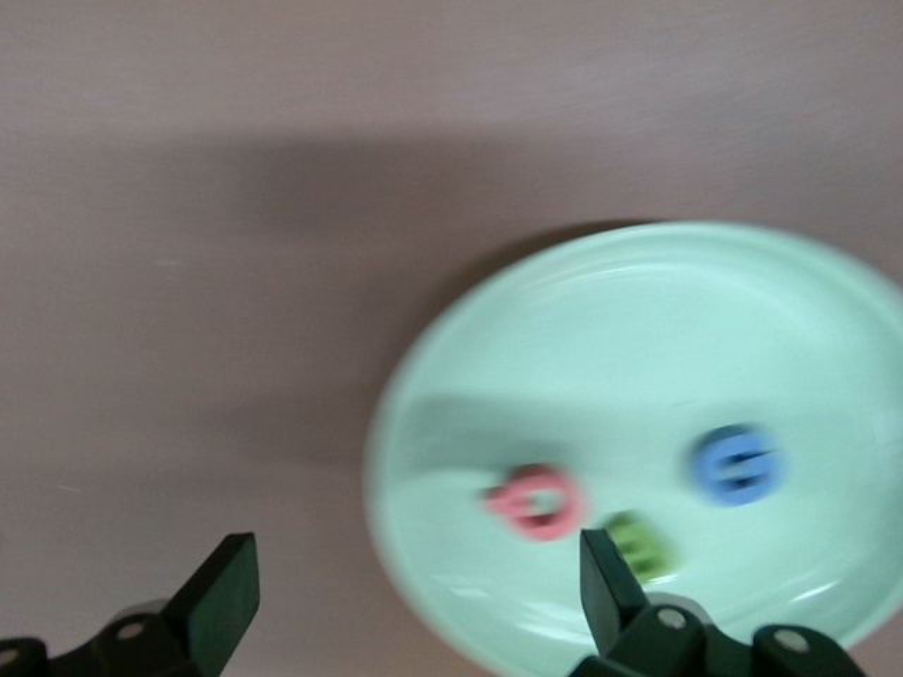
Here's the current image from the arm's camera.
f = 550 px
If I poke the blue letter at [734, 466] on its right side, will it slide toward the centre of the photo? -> yes
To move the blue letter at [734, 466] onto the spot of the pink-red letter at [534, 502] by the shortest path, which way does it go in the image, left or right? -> left
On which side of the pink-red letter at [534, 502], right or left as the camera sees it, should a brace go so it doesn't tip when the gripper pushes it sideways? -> right
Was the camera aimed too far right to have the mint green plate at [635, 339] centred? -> no
